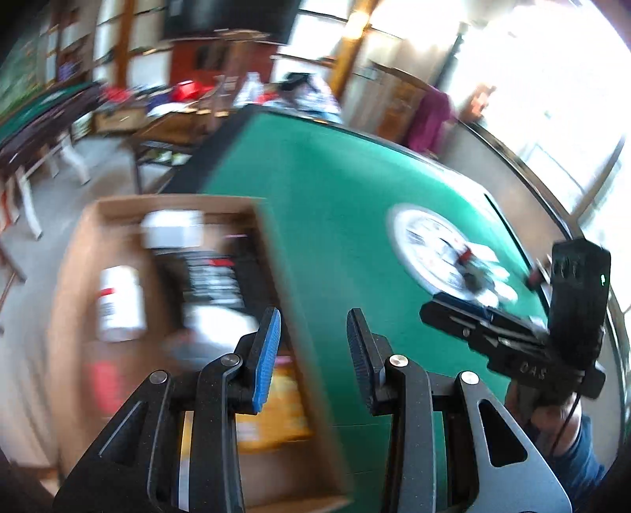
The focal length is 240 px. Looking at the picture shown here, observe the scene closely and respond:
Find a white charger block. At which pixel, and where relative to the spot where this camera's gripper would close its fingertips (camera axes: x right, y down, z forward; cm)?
(174, 233), offset (-13.1, -5.8, 7.3)

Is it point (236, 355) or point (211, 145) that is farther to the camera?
point (211, 145)

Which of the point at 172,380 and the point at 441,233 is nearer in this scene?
the point at 172,380

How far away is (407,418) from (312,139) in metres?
0.568

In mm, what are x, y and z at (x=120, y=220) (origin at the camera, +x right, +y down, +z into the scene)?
(-216, -42, 208)

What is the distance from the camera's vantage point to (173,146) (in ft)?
2.772

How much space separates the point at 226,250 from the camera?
249mm

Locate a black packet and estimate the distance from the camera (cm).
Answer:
(221, 280), 18.6 cm

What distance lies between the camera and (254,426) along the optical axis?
0.135 metres

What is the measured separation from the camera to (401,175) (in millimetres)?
534

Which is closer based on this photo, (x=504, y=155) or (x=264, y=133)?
(x=264, y=133)

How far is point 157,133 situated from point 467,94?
2.250m

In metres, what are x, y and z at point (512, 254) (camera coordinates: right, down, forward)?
(0.543, -0.009, 0.498)

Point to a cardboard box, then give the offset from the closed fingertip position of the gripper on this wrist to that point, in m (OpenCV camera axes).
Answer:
[272, 253], offset (-0.039, -0.040, 0.105)

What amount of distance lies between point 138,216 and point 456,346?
0.419 metres

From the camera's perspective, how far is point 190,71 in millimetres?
1556

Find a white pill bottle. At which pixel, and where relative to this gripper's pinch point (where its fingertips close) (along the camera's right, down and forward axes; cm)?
(118, 304), offset (-14.8, 0.1, 1.0)

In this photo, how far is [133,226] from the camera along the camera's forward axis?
0.724 ft

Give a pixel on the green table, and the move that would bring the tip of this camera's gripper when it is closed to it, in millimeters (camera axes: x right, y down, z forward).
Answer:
[339,221], offset (40, -88, 222)

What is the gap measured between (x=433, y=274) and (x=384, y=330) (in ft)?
0.476

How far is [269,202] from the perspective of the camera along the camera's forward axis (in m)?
0.336

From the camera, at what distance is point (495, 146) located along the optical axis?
4.349 ft
